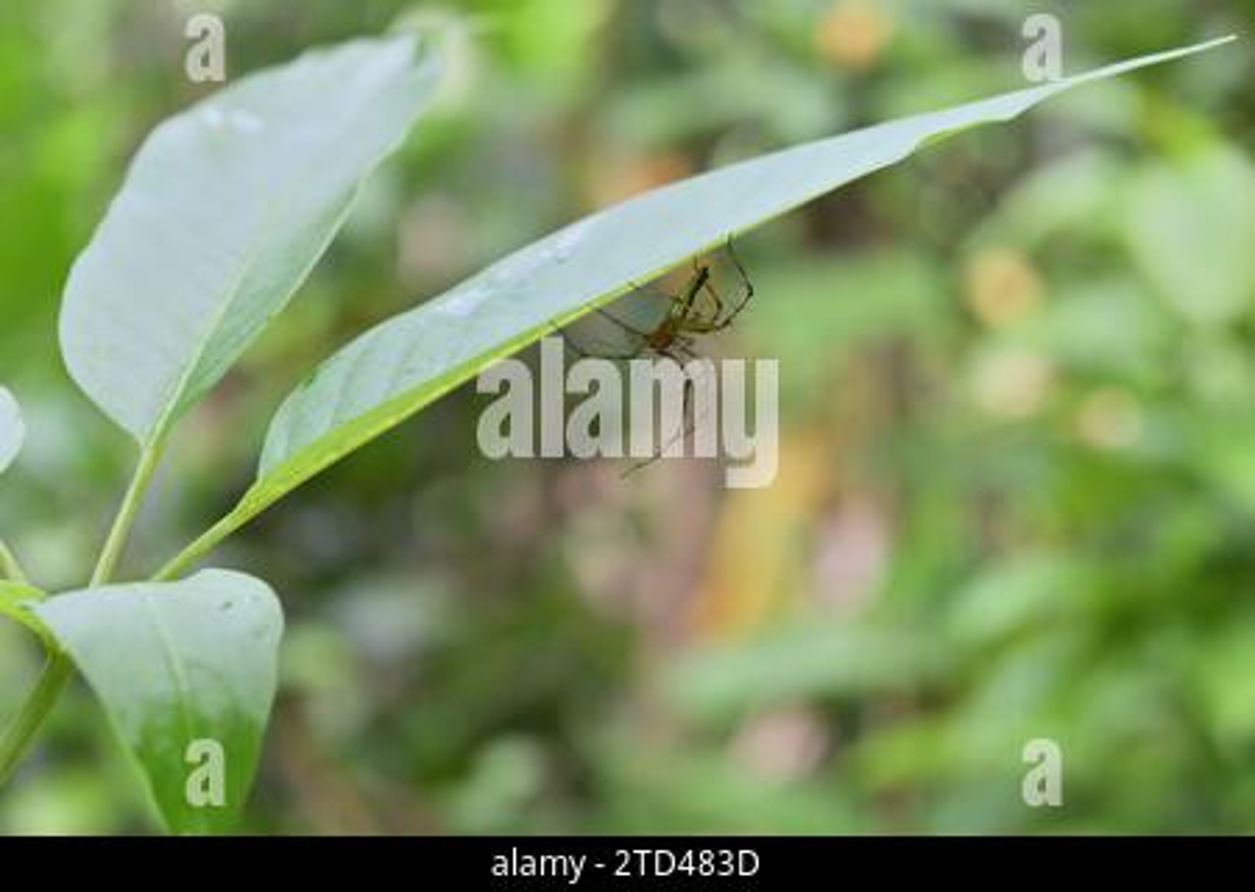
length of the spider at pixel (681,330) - 3 cm
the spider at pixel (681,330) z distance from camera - 43 cm
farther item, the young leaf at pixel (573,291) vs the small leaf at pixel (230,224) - The small leaf
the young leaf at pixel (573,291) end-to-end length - 12 cm
